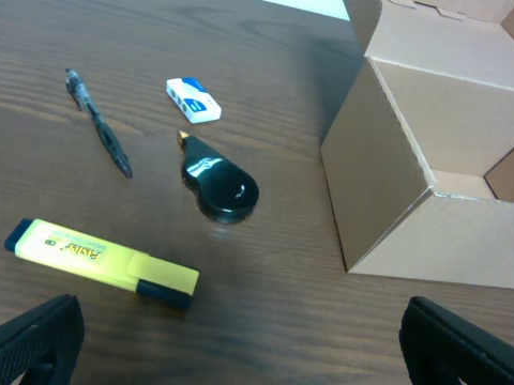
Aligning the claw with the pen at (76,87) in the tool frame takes 0.145 m left and 0.022 m up.
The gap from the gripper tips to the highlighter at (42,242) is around 0.162 m.
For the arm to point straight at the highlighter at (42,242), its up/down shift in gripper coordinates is 0.045 m down.
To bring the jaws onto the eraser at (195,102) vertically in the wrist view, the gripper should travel 0.007 m up.
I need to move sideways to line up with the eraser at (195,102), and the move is 0.040 m left.
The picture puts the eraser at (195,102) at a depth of 0.317 m.
